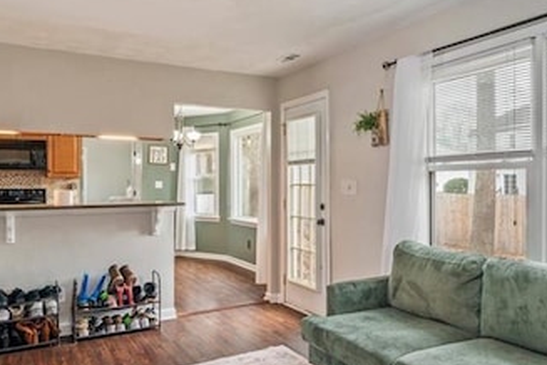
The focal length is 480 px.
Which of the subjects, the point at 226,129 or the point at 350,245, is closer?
the point at 350,245

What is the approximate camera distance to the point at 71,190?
15.6ft

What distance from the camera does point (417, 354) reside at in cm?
231

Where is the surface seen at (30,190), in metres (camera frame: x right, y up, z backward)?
(-2.17, -0.06, -4.58)

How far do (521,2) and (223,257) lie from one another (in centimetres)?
611

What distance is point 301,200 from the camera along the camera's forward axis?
5143 millimetres

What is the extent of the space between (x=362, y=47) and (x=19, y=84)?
2995 millimetres

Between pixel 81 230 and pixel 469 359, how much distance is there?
3581 mm

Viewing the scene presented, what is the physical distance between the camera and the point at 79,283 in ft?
14.9

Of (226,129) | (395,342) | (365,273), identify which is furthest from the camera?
(226,129)

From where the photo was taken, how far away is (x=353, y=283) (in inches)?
125

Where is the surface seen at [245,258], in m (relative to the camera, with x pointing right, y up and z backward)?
(-0.40, -1.16, -7.47)

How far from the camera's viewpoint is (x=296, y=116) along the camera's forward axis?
514cm

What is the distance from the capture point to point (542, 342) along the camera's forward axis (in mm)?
2234

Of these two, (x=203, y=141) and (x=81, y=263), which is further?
(x=203, y=141)

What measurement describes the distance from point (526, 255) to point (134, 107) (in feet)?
12.1

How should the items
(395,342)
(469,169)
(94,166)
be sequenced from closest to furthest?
(395,342), (469,169), (94,166)

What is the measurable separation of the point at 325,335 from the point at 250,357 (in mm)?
1101

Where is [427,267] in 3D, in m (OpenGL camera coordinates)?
(0.97, -0.53, -2.94)

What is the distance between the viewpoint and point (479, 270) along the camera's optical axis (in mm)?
2674

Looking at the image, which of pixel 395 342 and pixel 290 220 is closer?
pixel 395 342

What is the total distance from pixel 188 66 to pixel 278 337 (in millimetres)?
2830

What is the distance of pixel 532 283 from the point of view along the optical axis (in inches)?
92.4
